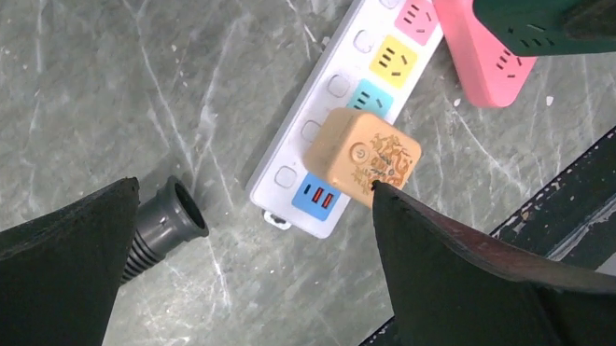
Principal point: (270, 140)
<question>Tell me the x, y and z of the white power strip as seen from the camera, in cm, with x forward, y left, z up.</question>
<answer>(32.7, -7.5, 5.1)</answer>
<question>What would the camera-frame (x forward, y left, z up) coordinates of the pink plug be, in cm, if you shifted the origin to the gripper's fingertips?</question>
<answer>(17.0, -18.4, 7.2)</answer>
